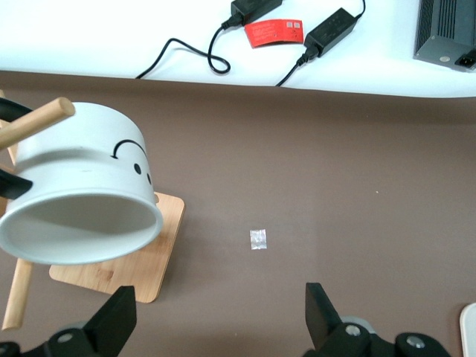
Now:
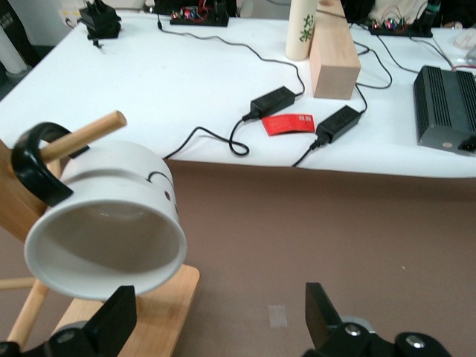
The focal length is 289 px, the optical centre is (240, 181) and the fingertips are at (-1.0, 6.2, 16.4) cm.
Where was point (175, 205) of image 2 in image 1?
[147, 174]
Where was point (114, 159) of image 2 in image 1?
[72, 134]
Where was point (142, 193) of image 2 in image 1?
[108, 176]
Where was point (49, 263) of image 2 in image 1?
[26, 241]
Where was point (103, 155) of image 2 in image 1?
[59, 129]
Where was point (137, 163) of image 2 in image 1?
[99, 135]
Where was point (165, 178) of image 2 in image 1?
[134, 145]
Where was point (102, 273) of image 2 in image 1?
[84, 237]
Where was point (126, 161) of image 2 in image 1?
[87, 136]
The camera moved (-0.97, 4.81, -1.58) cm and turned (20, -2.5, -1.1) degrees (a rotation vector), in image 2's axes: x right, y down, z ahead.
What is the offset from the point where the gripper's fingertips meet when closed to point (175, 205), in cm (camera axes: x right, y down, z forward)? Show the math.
Same point in image 1: (147, 174)
Lens distortion: small
Corrected for the turn = (147, 174) rotated by (-20, 2.5, 1.1) degrees = (155, 276)
Disparity in y = 276 - 205 = 71 px
Pixels from centre = 276 - 181 = 95 px
Depth = (focal length * move down - pixels from centre * move ahead) / disparity = (289 * 4.81 - 95 * (-1.58)) / 71 = (1390.09 - (-150.1)) / 71 = 1540.19 / 71 = 21.7 cm
Right of the camera = (x - centre x) * depth / focal length = (175 - 240) * 21.7 / 289 = -4.9 cm
Down from the camera = (y - centre y) * depth / focal length = (205 - 181) * 21.7 / 289 = 1.8 cm
From the fingertips = (right, down, depth) - fingertips = (-4.9, 1.8, 21.7) - (-1.0, 6.2, 16.4) = (-3.9, -4.4, 5.3) cm
Between the fingers? no
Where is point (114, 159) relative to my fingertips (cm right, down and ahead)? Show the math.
Same point in image 1: (72, 134)
Lens distortion: small
Corrected for the turn = (72, 134) rotated by (-20, 2.5, 1.1) degrees = (88, 233)
Disparity in y = 233 - 159 = 74 px
Pixels from centre = 233 - 181 = 52 px
Depth = (focal length * move down - pixels from centre * move ahead) / disparity = (289 * 4.81 - 52 * (-1.58)) / 74 = (1390.09 - (-82.16)) / 74 = 1472.25 / 74 = 19.9 cm
Right of the camera = (x - centre x) * depth / focal length = (114 - 240) * 19.9 / 289 = -8.7 cm
Down from the camera = (y - centre y) * depth / focal length = (159 - 181) * 19.9 / 289 = -1.5 cm
From the fingertips = (right, down, depth) - fingertips = (-8.7, -1.5, 19.9) - (-1.0, 6.2, 16.4) = (-7.7, -7.7, 3.5) cm
Between the fingers? no
